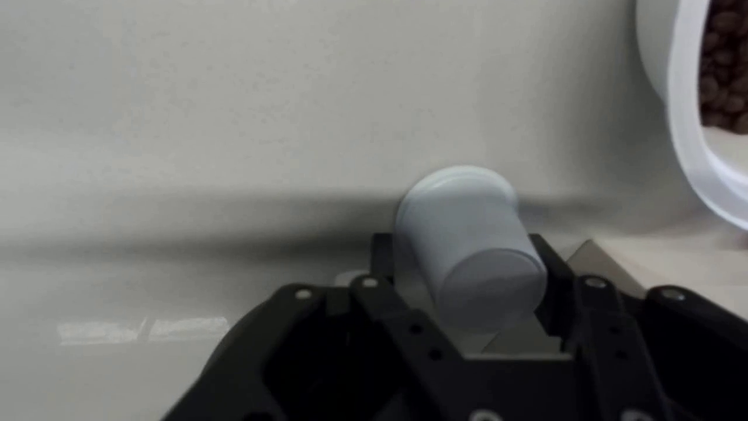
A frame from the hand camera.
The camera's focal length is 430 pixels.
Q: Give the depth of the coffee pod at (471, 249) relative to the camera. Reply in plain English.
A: The camera is separated from the coffee pod at (471, 249) by 137 millimetres.
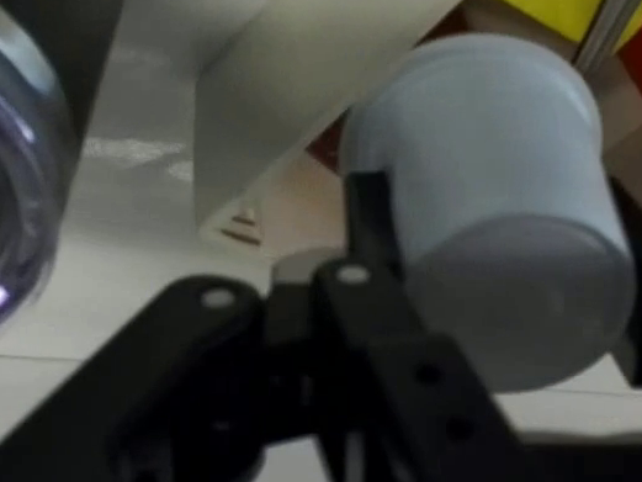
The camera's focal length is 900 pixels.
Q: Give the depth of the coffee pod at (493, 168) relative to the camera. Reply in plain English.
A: The camera is separated from the coffee pod at (493, 168) by 146 millimetres.
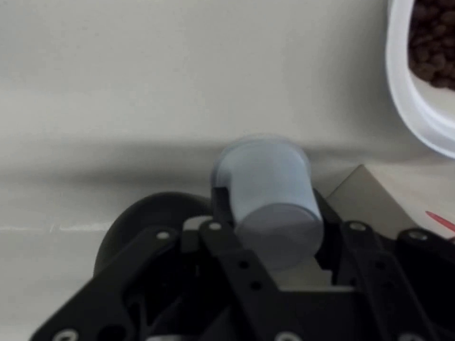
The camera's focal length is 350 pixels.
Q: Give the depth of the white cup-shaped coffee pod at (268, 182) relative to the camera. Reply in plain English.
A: The camera is separated from the white cup-shaped coffee pod at (268, 182) by 148 millimetres.
